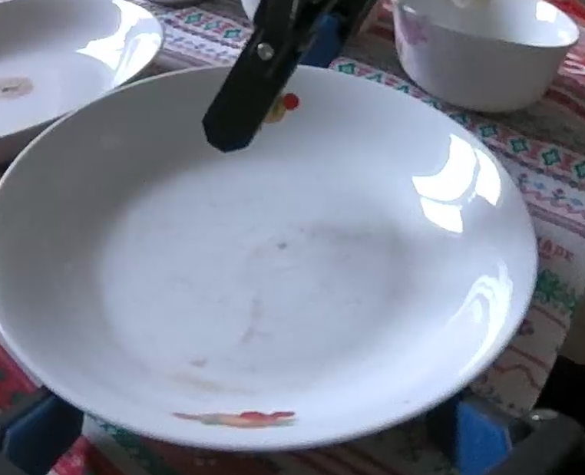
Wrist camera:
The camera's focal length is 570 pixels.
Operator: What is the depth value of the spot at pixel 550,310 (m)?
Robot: Approximately 0.190 metres.
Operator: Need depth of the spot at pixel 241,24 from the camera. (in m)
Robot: Approximately 0.368 metres.
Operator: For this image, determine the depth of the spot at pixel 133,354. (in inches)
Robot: Approximately 6.3 inches.
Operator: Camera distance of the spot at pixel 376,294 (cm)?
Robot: Approximately 18.5 centimetres.
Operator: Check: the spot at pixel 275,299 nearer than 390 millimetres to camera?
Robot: Yes.
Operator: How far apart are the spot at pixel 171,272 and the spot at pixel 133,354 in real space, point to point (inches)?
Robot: Approximately 1.4 inches.
